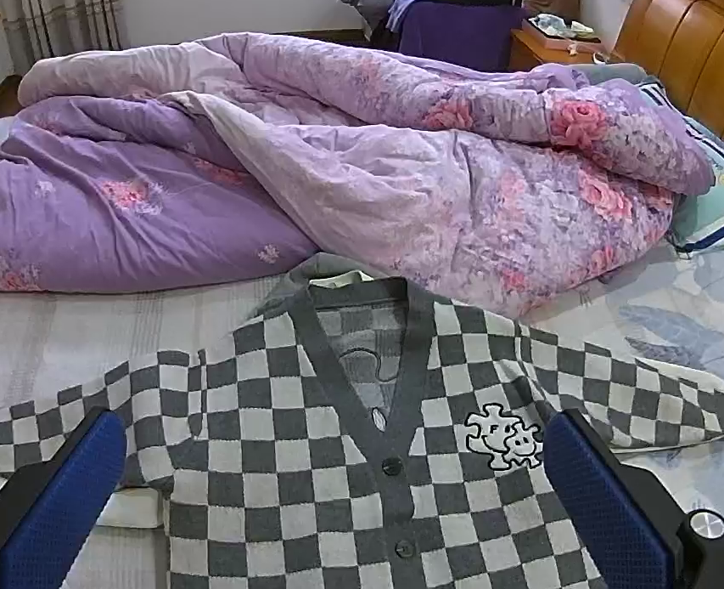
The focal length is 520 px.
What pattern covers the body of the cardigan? A dark grey and off-white checkerboard
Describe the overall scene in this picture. A checked cardigan is laid out flat on a bed, with its sleeves spread to the sides and two blue gripper fingers on either side of it. Behind it is a bunched-up purple and pink floral duvet. A wooden headboard and a bedside table are at the upper right, and a curtain hangs at the upper left.
How far is pixel (x=117, y=157) from me, looking through this camera (cm)? Round it. Tell me briefly. Approximately 100 centimeters.
Depth reading at the crumpled purple floral duvet @ (x=334, y=161) (cm)? Round it. Tell me briefly. 93 centimeters, roughly.
Given pixel (x=488, y=478) and pixel (x=592, y=184), return the one farther from the camera. Tell me briefly. Pixel (x=592, y=184), I'd say.
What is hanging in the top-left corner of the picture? A curtain
